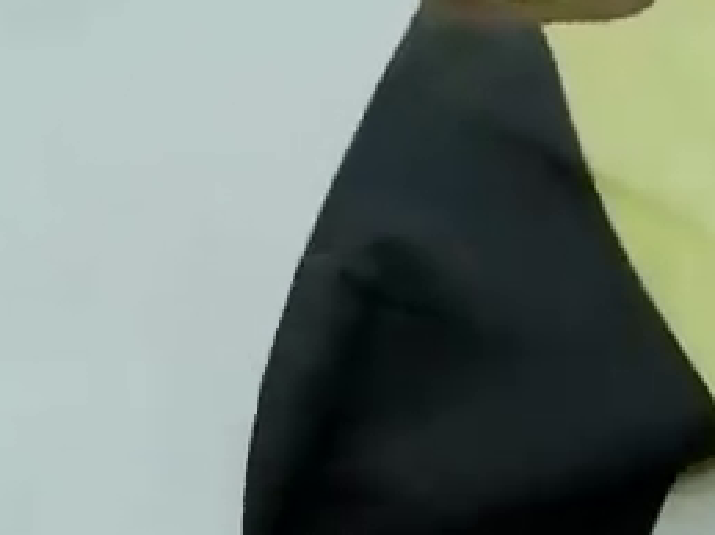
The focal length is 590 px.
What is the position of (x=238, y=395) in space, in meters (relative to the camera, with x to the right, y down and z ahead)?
(-0.030, 0.033, 0.146)

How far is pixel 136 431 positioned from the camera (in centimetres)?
14.4

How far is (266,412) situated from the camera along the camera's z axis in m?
0.138

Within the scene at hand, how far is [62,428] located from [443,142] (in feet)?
0.463

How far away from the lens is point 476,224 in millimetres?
155

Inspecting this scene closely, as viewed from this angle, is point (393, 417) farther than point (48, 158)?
No

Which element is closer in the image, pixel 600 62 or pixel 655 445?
pixel 655 445

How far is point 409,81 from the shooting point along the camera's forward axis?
19.2 cm

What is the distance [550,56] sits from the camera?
0.188m

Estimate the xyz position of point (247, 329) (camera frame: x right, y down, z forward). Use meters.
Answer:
(-0.030, 0.017, 0.155)

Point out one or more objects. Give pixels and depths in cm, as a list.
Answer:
- white round tabletop (9,263): 18.7 cm
- dark grey sleeve (481,426): 12.6 cm

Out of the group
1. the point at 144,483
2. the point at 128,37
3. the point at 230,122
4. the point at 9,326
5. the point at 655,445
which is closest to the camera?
the point at 655,445

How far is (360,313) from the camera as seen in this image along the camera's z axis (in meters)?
0.147

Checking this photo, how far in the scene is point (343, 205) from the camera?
0.168 meters

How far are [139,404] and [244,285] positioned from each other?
44 mm

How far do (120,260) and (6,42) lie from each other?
0.721 ft

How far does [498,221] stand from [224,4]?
174 mm

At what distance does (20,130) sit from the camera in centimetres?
23.0
